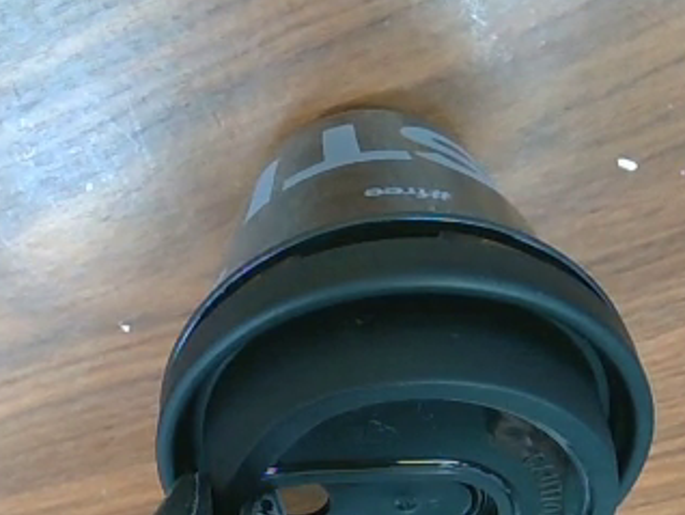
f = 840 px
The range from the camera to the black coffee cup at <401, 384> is 4.7 inches.
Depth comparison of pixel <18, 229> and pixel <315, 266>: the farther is pixel <18, 229>.
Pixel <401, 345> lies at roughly 4.8 inches from the camera.
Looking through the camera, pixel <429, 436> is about 5.3 inches away.
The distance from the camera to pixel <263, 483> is 5.1 inches.
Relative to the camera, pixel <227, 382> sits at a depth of 5.2 inches.
